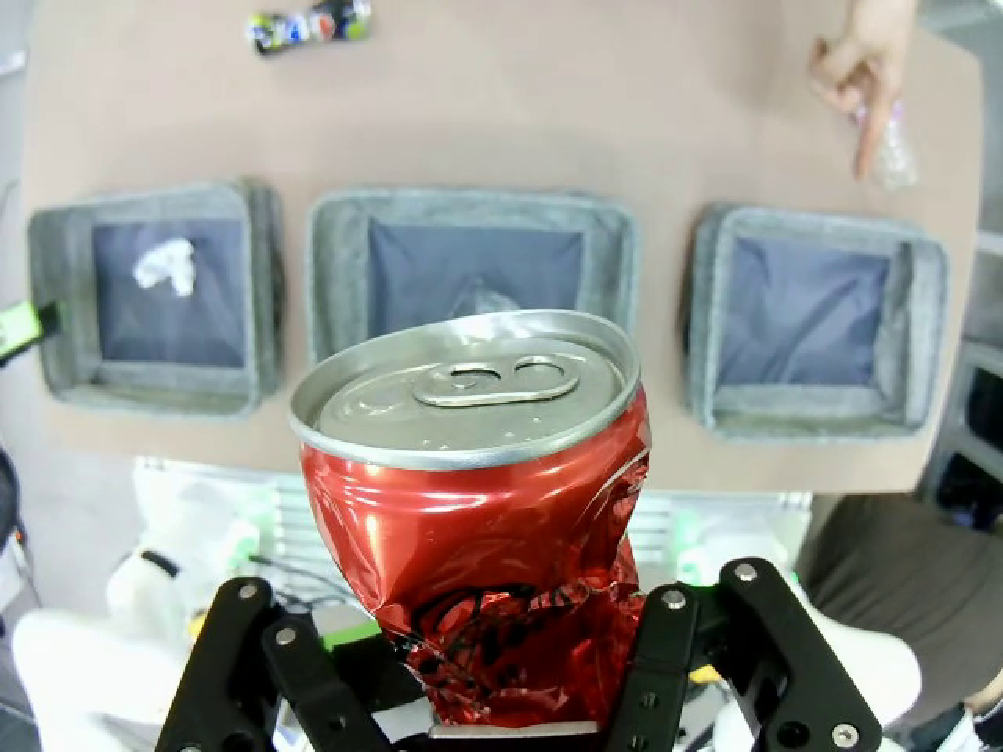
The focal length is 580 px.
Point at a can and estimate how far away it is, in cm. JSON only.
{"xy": [475, 455], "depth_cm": 9.8}
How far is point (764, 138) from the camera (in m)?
0.507
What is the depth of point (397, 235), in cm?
53.2
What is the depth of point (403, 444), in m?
0.103
